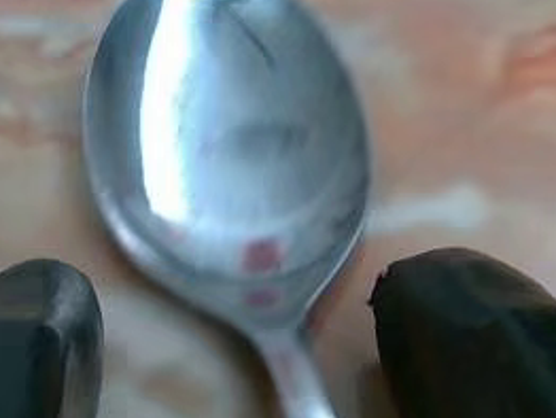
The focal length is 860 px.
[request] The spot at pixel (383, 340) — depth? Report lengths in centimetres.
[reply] It's 11.0 cm away.
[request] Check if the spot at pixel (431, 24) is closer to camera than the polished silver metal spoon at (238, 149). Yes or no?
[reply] No.
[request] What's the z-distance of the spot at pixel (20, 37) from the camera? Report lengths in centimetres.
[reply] Somewhere near 16.6 cm.
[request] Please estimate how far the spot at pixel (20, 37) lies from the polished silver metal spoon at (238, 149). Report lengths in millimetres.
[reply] Straight line: 65 mm.
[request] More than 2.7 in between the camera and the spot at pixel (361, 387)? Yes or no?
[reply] Yes.
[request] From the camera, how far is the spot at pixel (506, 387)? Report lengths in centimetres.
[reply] Close to 7.5 cm.
